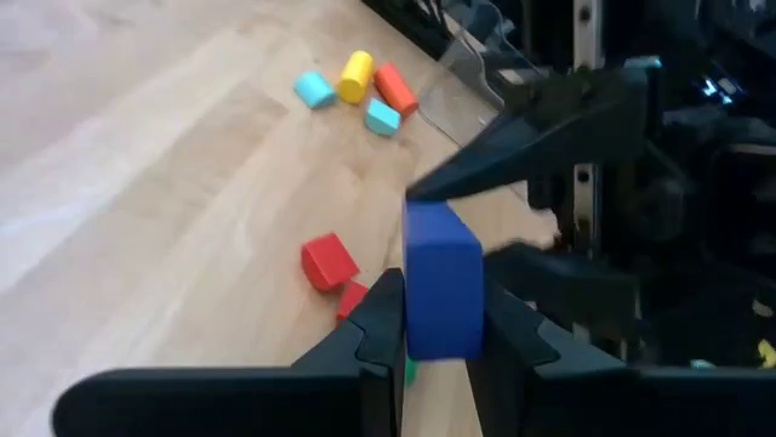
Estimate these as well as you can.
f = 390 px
> Toward the blue bar block near (317, 92), does the red block near (330, 267) need to move up or down in the image?
up
> If the gripper fingers can only open to 0.02 m, is the red block near (330, 267) narrow enough to fit between them? True or false?
False
> The blue bar block near (317, 92) narrower than 0.084 m? True or false?
True
